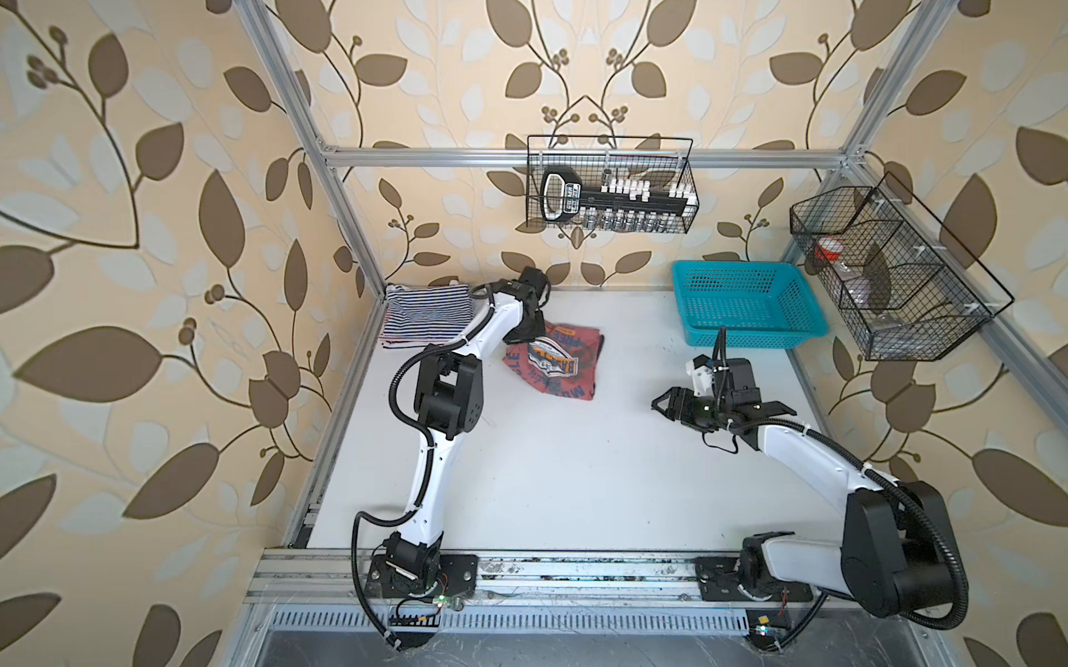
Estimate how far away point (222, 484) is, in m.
0.686
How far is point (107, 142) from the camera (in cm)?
50.9
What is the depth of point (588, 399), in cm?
98.0
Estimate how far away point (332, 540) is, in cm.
79.8
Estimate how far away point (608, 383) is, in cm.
102.5
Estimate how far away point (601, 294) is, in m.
1.238
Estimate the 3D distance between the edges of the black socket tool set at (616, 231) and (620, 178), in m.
0.117
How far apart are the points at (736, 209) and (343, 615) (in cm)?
122.2
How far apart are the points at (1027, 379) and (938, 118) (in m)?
0.479
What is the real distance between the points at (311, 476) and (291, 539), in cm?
13.2
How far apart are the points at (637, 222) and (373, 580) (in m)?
0.876
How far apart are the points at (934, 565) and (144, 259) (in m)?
1.012
